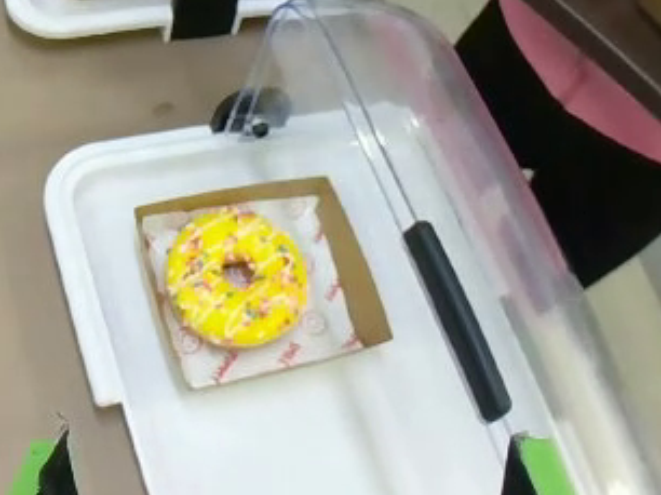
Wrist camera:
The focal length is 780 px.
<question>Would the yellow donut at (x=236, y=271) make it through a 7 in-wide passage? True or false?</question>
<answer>True.</answer>
